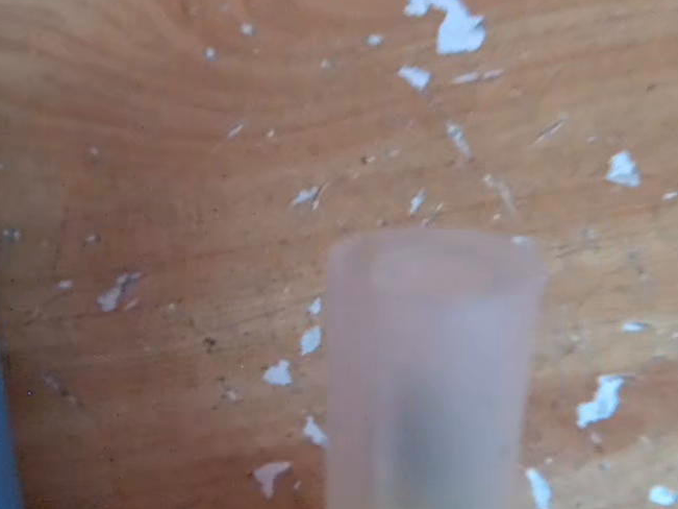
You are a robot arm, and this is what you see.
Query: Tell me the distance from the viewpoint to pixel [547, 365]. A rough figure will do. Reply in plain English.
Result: Looks like 13 cm.
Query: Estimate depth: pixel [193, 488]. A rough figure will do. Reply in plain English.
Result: It's 13 cm away.
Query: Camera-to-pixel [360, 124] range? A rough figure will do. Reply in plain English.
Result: Around 14 cm.
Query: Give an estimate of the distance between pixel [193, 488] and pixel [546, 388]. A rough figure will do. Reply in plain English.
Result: 7 cm
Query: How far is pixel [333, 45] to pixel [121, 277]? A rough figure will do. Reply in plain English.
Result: Best guess: 6 cm.
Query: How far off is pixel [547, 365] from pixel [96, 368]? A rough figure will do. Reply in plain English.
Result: About 8 cm, straight-line.
